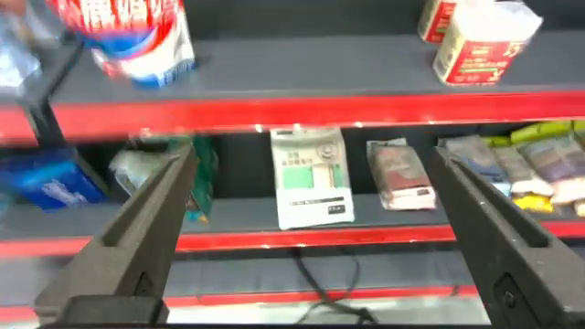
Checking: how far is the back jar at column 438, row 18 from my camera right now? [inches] 16.7in
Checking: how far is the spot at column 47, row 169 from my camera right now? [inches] 24.4in
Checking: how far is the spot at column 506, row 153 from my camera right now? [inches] 31.5in
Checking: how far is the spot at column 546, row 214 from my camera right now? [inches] 29.2in
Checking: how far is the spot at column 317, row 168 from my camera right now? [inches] 27.2in
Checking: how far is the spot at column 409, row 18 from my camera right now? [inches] 19.6in
